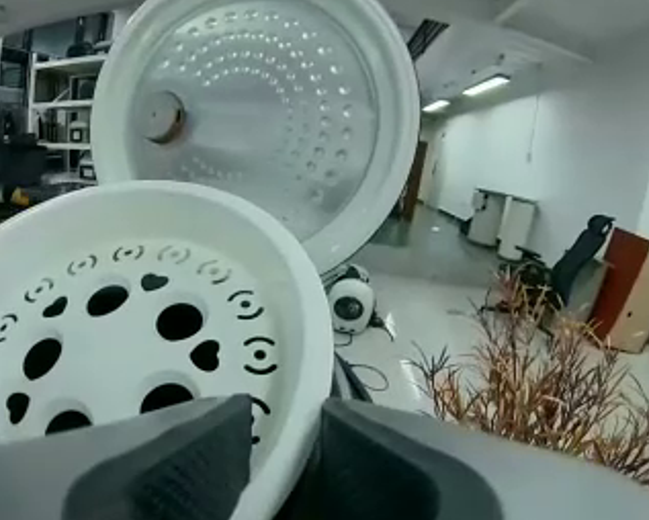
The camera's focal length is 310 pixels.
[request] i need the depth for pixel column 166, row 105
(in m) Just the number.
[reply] 0.209
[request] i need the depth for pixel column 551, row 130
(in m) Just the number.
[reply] 3.102
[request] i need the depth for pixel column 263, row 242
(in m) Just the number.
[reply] 0.154
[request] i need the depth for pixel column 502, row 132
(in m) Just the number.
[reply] 4.063
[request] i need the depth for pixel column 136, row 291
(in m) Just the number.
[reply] 0.159
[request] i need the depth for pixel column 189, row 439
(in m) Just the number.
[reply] 0.069
